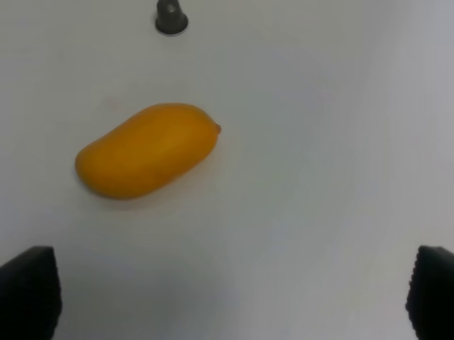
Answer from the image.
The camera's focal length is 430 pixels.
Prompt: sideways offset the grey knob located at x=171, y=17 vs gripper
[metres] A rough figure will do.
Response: Left: 0.06 m

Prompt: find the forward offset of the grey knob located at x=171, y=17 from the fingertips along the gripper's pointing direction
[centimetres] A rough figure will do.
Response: 37 cm

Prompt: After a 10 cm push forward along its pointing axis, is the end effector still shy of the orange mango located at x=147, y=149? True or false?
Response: True

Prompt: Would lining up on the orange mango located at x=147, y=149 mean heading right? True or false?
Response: False

